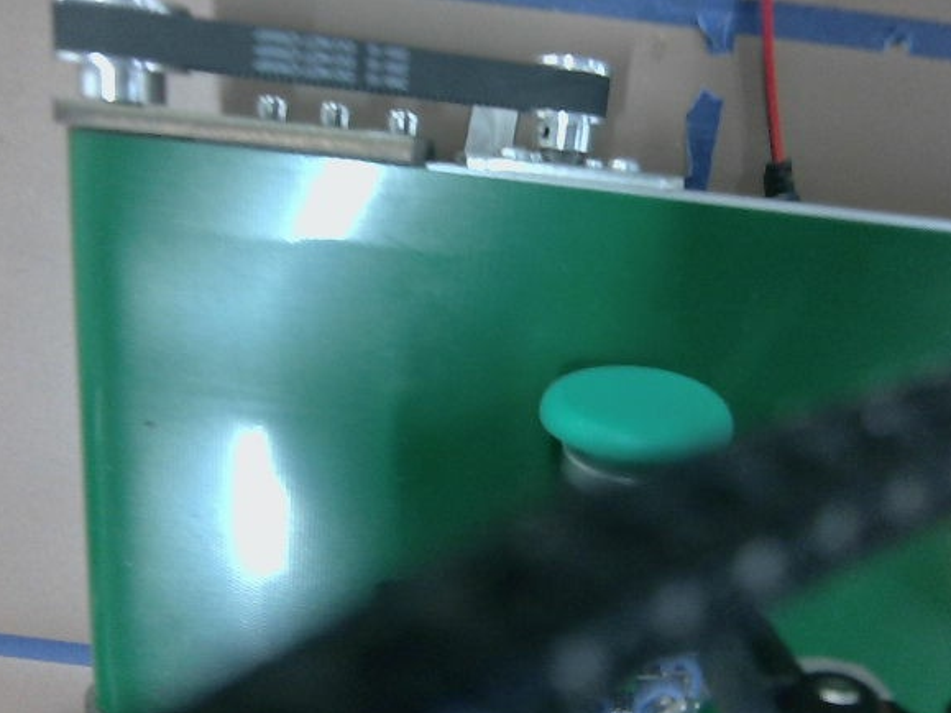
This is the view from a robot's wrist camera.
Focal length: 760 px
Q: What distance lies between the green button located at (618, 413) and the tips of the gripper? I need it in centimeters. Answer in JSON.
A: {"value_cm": 4.5}
